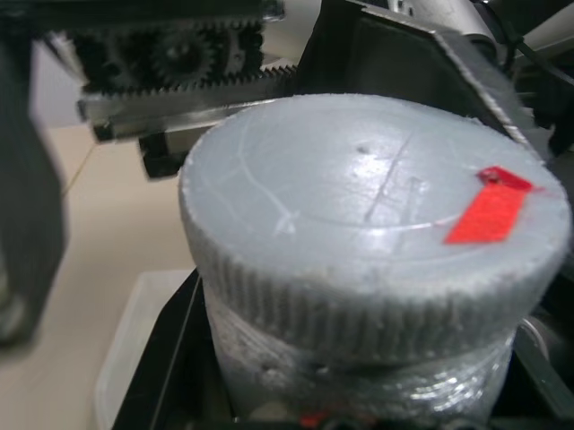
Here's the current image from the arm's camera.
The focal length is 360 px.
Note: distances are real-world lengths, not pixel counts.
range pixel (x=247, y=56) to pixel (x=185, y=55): 1.5 centimeters
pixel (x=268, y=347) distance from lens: 5.5 centimeters
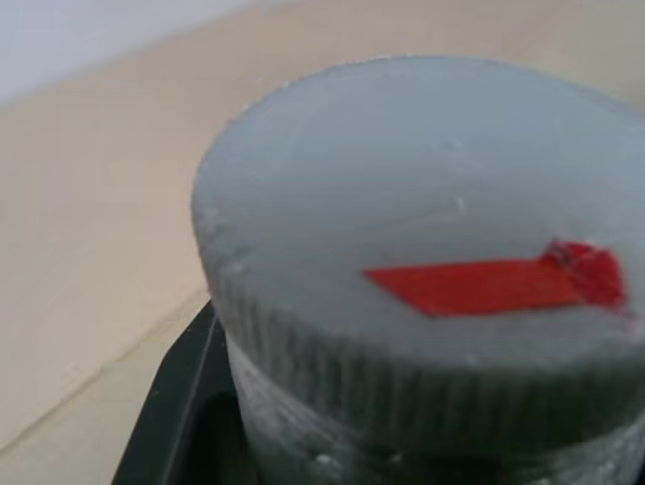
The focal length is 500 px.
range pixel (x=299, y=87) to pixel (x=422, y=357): 3.9 centimeters
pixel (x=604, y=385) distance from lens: 4.8 centimeters
